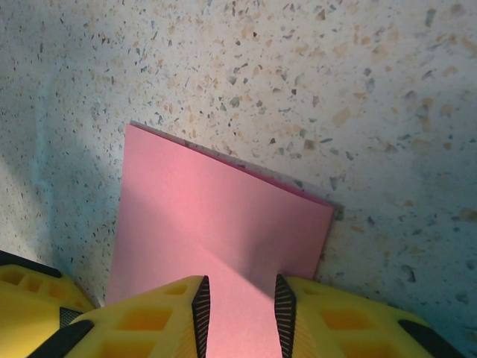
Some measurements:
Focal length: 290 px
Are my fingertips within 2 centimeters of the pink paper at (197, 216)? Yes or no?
no
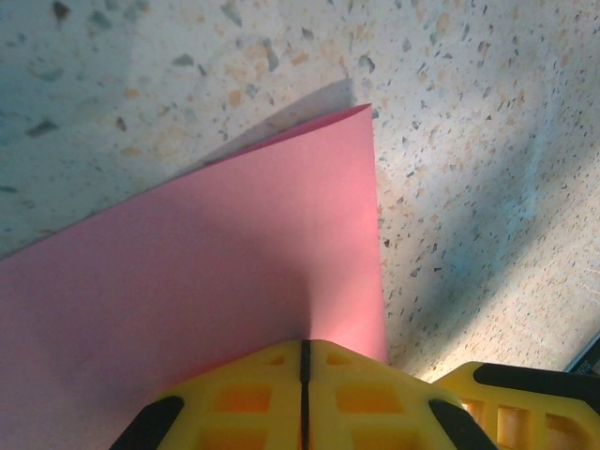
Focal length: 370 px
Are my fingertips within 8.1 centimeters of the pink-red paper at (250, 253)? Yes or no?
yes
